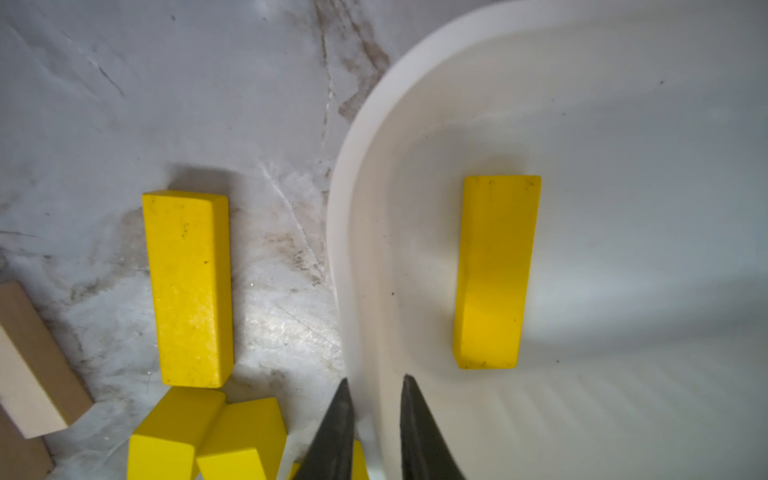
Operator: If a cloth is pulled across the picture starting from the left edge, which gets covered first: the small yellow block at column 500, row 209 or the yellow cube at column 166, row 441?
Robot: the yellow cube
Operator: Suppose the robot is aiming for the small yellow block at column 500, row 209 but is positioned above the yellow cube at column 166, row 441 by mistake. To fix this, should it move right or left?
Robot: right
